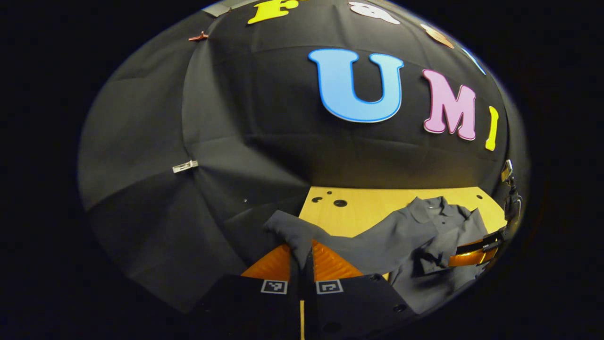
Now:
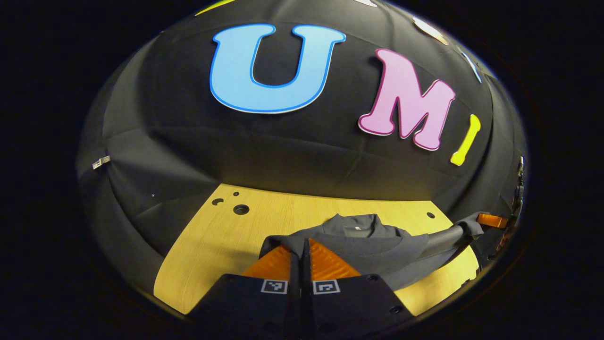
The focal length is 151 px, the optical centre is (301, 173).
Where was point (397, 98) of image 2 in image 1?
[443, 105]
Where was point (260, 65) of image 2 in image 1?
[357, 85]
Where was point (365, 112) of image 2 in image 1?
[426, 117]
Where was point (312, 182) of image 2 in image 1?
[395, 176]
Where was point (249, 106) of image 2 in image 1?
[355, 117]
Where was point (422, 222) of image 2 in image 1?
[474, 202]
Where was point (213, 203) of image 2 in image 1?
[313, 201]
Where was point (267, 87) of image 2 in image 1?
[367, 103]
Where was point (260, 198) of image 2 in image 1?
[351, 194]
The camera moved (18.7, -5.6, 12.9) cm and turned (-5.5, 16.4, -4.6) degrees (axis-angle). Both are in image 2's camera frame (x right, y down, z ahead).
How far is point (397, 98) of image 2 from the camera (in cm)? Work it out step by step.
Same point in image 1: (443, 105)
Lens distortion: too large to triangulate
Depth ≈ 30.1 cm
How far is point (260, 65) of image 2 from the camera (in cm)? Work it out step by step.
Same point in image 1: (357, 85)
Lens distortion: too large to triangulate
Depth ≈ 25.8 cm
